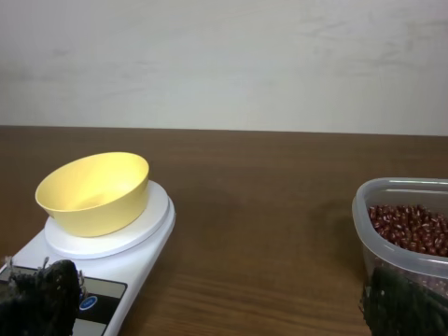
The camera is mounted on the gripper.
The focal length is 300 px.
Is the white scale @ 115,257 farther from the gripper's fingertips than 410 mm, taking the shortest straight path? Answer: No.
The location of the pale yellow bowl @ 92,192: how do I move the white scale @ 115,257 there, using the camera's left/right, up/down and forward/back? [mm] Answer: left 54, up 61, forward 70
